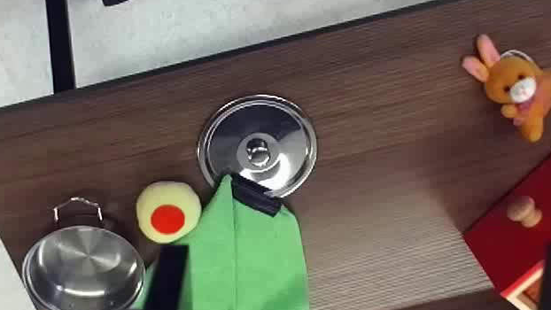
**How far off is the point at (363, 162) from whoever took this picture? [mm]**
553 mm.

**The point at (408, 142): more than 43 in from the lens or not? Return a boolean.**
False

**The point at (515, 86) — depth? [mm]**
516 mm.

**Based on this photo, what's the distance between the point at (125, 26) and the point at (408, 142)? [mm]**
786 mm.

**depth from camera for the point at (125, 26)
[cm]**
119.7 cm.

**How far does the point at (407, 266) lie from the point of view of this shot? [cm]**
60.4 cm.

